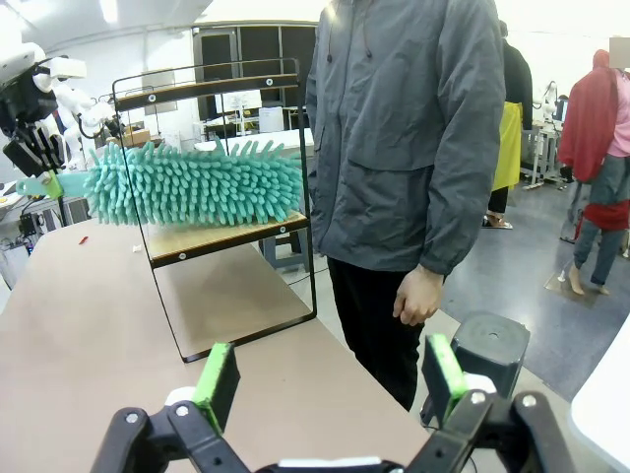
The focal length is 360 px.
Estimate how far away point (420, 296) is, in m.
0.550
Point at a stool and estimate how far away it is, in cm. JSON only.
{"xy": [488, 344], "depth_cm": 104.0}
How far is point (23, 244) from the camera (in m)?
1.866
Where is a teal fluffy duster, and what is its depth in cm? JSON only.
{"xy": [198, 187], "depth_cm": 41.8}
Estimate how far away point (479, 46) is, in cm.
42.2
